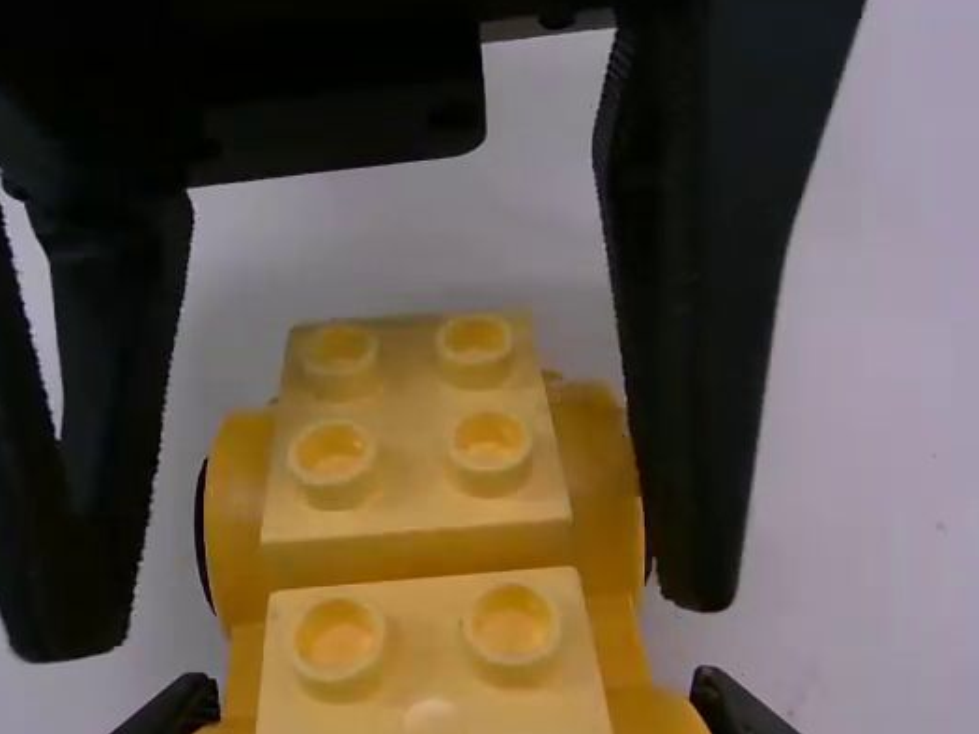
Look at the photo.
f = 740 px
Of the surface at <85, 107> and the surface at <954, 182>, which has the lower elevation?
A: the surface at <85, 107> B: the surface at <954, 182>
B
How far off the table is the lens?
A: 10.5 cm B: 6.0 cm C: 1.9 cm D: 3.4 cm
A
